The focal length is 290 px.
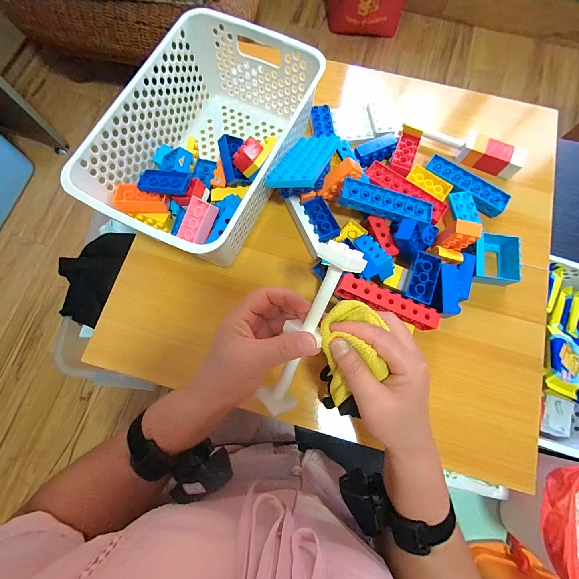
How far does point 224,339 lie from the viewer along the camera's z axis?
257 millimetres

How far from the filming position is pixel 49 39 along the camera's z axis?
98.7 cm

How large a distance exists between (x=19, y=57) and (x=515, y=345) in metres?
1.84

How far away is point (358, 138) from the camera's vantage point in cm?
45.7

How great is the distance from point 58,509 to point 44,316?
837 millimetres

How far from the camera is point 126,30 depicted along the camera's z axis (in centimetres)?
86.7

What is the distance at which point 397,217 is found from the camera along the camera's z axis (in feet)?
1.29

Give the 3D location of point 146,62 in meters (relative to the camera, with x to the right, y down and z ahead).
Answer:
(-0.181, -0.289, 0.363)

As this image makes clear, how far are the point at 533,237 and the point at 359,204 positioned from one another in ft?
0.93

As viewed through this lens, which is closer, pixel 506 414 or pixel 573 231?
pixel 506 414

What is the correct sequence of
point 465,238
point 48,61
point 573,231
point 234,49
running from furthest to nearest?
point 48,61 > point 573,231 > point 234,49 > point 465,238

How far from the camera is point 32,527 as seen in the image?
23.8 centimetres

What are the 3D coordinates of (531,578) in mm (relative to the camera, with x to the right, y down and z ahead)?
(400, 477, 471)

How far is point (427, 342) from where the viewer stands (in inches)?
15.19

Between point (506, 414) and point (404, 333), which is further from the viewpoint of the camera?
point (506, 414)

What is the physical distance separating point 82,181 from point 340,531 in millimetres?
469

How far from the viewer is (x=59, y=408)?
83.3 cm

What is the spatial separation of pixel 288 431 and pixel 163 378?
201 millimetres

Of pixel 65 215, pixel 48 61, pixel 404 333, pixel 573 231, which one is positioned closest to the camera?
pixel 404 333

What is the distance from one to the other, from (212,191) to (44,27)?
112.0 centimetres

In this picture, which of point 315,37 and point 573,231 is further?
point 315,37

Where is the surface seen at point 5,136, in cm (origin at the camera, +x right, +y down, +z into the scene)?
(-92.6, -49.9, 92.9)

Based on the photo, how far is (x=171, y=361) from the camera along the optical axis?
1.279 feet
